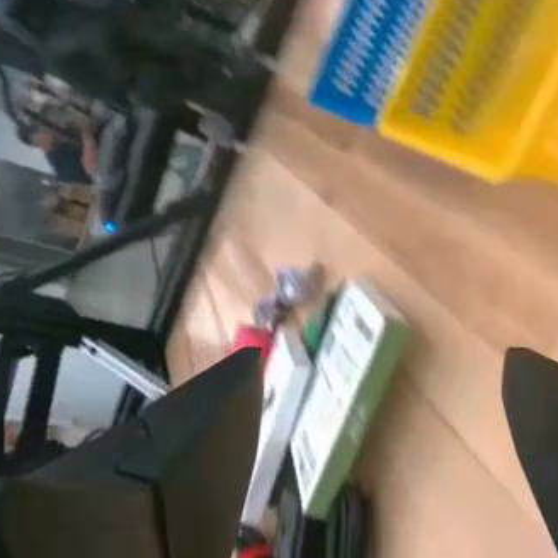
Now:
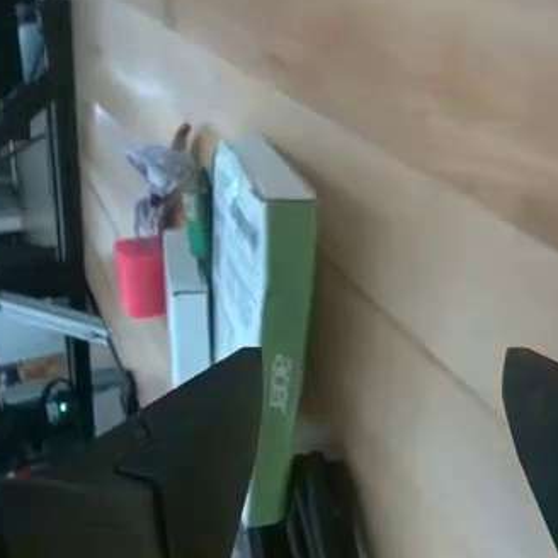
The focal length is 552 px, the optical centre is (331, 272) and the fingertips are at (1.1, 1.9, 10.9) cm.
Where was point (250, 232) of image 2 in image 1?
[368, 333]
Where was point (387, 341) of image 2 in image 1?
[425, 420]
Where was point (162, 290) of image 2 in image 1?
[264, 362]
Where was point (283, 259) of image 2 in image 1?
[384, 349]
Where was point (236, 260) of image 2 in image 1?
[350, 347]
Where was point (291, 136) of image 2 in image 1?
[393, 289]
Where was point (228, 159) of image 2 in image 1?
[354, 289]
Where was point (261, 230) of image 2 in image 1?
[377, 329]
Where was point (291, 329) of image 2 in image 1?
[371, 397]
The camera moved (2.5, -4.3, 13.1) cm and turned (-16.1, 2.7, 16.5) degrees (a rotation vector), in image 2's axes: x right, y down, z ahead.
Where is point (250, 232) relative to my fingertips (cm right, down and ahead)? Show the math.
Match in image 1: (368, 333)
Lens distortion: small
Corrected for the turn = (368, 333) rotated by (16.1, -2.7, -16.5) degrees = (336, 169)
Disparity in x = 336 - 250 = 86 px
Pixels from centre = 336 - 331 = 5 px
Depth = (focal length · move right - pixels from centre · move ahead) / disparity = (552 · 2.5 - 5 · 13.1) / 86 = (1380 - 65.5) / 86 = 1314.5 / 86 = 15.3 cm
Right of the camera = (x - centre x) · depth / focal length = (250 - 331) · 15.3 / 552 = -2.2 cm
Down from the camera = (y - centre y) · depth / focal length = (232 - 272) · 15.3 / 552 = -1.1 cm
From the fingertips = (right, down, depth) - fingertips = (-2.2, -1.1, 15.3) - (1.1, 1.9, 10.9) = (-3.3, -3.0, 4.4) cm
Is that point where the fingertips would close? no
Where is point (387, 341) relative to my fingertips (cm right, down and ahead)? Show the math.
Match in image 1: (425, 420)
Lens distortion: small
Corrected for the turn = (425, 420) rotated by (16.1, -2.7, -16.5) degrees = (411, 235)
Disparity in y = 235 - 341 = -106 px
Pixels from centre = 235 - 272 = -37 px
Depth = (focal length · move down - pixels from centre · move ahead) / disparity = (552 · (-4.3) - (-37) · 13.1) / (-106) = (-2373.6 - (-484.7)) / (-106) = -1888.9 / (-106) = 17.8 cm
Right of the camera = (x - centre x) · depth / focal length = (387 - 331) · 17.8 / 552 = 1.8 cm
Down from the camera = (y - centre y) · depth / focal length = (341 - 272) · 17.8 / 552 = 2.2 cm
From the fingertips = (right, down, depth) - fingertips = (1.8, 2.2, 17.8) - (1.1, 1.9, 10.9) = (0.7, 0.3, 6.9) cm
Is that point where the fingertips would close? no
